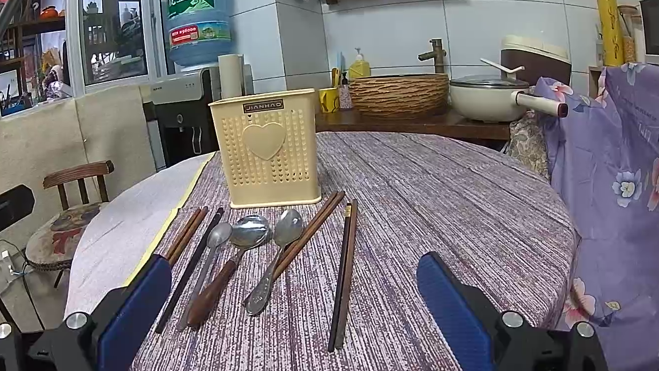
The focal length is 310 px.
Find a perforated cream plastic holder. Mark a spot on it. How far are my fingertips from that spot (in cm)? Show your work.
Where the fingertips would meet: pixel (294, 252), depth ≈ 12.9 cm
Perforated cream plastic holder: pixel (265, 132), depth ≈ 39.8 cm
Forward = object depth − fingertip depth = 39.8 − 12.9 = 26.9 cm
Right of the fingertips ≈ -3.6 cm
Down from the fingertips ≈ -8.2 cm
Straight-line distance = √(forward² + right² + down²) = √(26.9² + (-3.6)² + (-8.2)²) = 28.4 cm
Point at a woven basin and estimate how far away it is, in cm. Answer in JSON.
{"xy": [386, 97], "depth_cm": 93.7}
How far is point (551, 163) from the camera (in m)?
0.62
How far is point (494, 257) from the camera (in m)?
0.24
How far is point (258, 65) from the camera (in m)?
1.18
